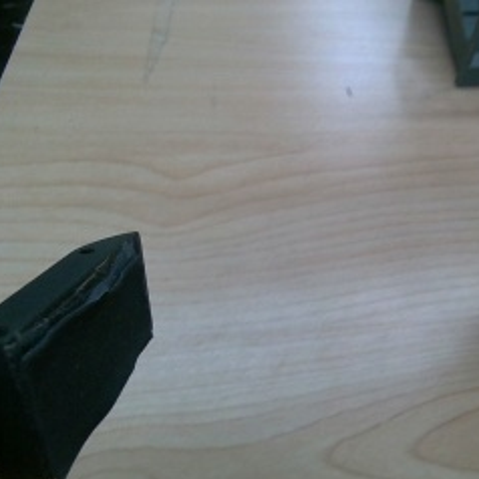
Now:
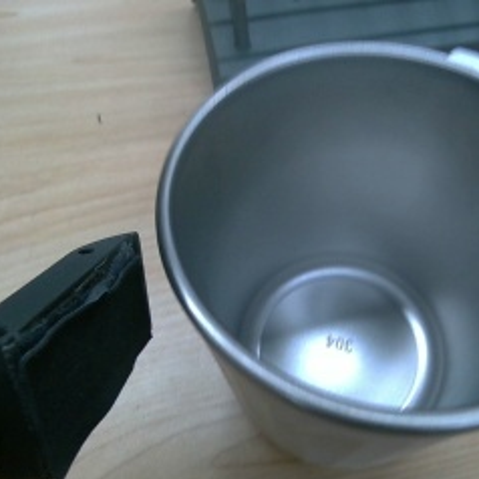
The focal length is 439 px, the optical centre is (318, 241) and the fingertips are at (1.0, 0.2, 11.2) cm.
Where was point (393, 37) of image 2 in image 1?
out of view
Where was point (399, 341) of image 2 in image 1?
out of view
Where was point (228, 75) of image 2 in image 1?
[477, 66]
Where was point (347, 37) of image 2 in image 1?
out of view
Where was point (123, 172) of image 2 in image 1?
[382, 145]
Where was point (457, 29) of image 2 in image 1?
out of view
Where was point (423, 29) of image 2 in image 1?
out of view
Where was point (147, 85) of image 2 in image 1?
[392, 66]
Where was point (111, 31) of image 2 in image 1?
[355, 10]
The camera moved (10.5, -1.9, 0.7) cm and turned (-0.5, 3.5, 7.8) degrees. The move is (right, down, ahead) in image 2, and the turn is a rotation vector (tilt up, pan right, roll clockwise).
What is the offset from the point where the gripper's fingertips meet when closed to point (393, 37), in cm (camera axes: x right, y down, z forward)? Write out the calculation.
Same point in image 1: out of view, so can't triangulate
Depth by eye ~ 25.3 cm
Right of the camera ~ 4.4 cm
Down from the camera ~ -11.9 cm
Offset = (right, down, depth) - fingertips = (4.4, -11.9, 25.3) - (1.0, 0.2, 11.2) = (3.4, -12.1, 14.1) cm
Would the fingertips close on that exact spot? no
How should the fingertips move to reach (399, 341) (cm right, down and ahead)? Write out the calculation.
Same point in image 1: out of view, so can't triangulate
Depth by eye ~ 11.9 cm
Right of the camera = (x - centre x) * depth / focal length = (399 - 318) * 11.9 / 439 = 2.2 cm
Down from the camera = (y - centre y) * depth / focal length = (341 - 241) * 11.9 / 439 = 2.7 cm
Offset = (right, down, depth) - fingertips = (2.2, 2.7, 11.9) - (1.0, 0.2, 11.2) = (1.2, 2.5, 0.7) cm
Would the fingertips close on that exact spot? no
